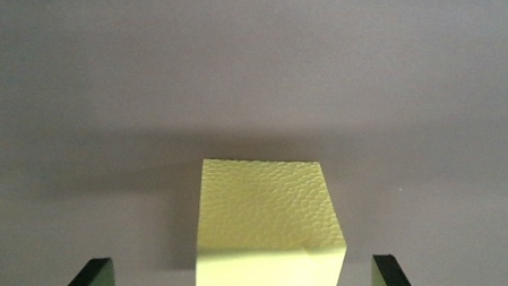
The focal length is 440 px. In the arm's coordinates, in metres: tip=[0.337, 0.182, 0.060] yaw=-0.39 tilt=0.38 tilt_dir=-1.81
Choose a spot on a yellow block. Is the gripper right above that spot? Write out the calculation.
Yellow block: at (272, 245)
Where the gripper would land: (243, 236)
Gap right in the picture ≈ 0.010 m
Gap up in the picture ≈ -0.001 m
Picture right, in the arm's axes = (cos(yaw), sin(yaw)) = (cos(-0.39), sin(-0.39)) = (0.925, -0.380)
Picture up, in the arm's axes = (-sin(yaw), cos(yaw)) = (0.380, 0.925)
Move = gap right × picture right + gap up × picture up = 0.010 × (0.925, -0.380) + (-0.001) × (0.380, 0.925) = (0.009, -0.005) m
New position = tip + move = (0.337, 0.182) + (0.009, -0.005) = (0.346, 0.177) m
Distance to move = √(0.009² + (-0.005)²) = 0.010 m
Lined up (within 0.02 m)? 0.010 < 0.02, so yes
